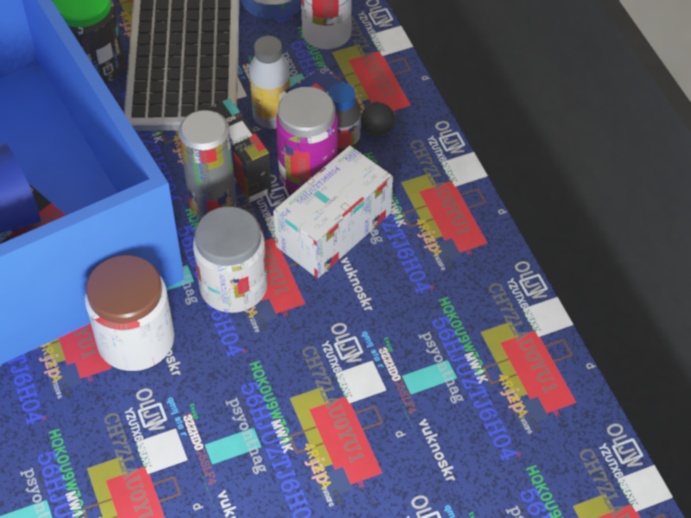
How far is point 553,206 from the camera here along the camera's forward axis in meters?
1.82

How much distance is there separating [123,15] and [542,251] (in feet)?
2.05

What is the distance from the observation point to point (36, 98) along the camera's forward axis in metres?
1.68

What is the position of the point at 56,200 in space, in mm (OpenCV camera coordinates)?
(-323, -65, 1598)

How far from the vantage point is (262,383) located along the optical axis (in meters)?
1.47

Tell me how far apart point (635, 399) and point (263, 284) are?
0.53m

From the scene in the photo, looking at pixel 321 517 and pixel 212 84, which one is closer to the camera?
pixel 321 517

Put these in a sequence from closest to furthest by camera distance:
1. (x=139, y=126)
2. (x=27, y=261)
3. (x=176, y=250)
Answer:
1. (x=27, y=261)
2. (x=176, y=250)
3. (x=139, y=126)

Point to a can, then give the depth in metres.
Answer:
(207,161), 1.494 metres

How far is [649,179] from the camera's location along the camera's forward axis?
152.4 cm

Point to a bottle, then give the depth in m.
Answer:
(346, 116), 1.586 m

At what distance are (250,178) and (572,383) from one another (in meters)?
0.41

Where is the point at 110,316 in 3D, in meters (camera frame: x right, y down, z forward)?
(-0.229, 0.056, 1.393)

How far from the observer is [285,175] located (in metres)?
1.58

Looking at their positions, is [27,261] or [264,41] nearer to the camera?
[27,261]

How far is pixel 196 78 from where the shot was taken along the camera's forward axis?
1686 mm

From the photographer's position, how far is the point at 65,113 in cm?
167.0

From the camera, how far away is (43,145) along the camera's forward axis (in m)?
1.64

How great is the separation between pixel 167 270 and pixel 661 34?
1443 millimetres
